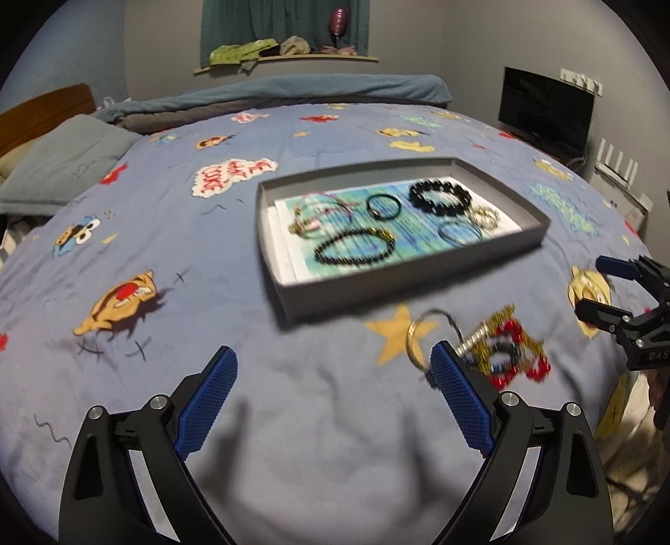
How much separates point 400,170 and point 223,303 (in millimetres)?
282

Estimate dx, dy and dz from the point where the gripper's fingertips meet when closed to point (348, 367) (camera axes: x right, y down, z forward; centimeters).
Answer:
(0.9, 2.2, 2.6)

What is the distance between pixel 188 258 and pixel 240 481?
213mm

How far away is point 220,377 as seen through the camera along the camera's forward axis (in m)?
0.091

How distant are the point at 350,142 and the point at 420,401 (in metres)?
0.504

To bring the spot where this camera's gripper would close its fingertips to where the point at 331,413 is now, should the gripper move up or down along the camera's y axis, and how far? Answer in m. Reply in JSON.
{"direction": "down", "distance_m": 0.045}

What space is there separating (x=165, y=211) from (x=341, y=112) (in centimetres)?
76.0

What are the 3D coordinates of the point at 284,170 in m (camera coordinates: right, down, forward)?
(-0.081, -0.171, 0.385)

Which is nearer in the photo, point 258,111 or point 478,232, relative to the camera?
point 478,232

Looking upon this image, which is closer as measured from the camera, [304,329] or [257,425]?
[257,425]

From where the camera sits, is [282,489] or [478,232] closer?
[282,489]

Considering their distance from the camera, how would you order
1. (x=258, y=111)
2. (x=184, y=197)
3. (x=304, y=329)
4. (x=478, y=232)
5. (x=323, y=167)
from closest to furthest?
(x=304, y=329)
(x=478, y=232)
(x=184, y=197)
(x=323, y=167)
(x=258, y=111)

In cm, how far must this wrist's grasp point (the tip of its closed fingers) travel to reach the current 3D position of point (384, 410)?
5.5

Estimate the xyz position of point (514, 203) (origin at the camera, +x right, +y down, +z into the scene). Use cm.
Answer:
(22.6, -9.2, 25.8)

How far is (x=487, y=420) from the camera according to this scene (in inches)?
2.36

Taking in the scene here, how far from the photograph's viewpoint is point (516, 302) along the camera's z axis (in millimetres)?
183

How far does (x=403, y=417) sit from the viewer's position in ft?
0.450

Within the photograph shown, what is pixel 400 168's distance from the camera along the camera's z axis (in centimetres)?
32.8

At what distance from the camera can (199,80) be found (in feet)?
4.804

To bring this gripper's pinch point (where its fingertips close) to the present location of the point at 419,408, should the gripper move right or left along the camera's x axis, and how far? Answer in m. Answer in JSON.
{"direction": "right", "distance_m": 0.054}

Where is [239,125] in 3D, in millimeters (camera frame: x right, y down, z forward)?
(-306, -484, 682)

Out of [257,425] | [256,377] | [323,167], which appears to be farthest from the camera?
[323,167]

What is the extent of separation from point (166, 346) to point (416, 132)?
71.8 cm

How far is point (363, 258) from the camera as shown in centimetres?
21.7

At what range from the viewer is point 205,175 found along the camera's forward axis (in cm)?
39.3

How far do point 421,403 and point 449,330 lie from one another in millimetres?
60

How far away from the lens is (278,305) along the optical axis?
0.191 m
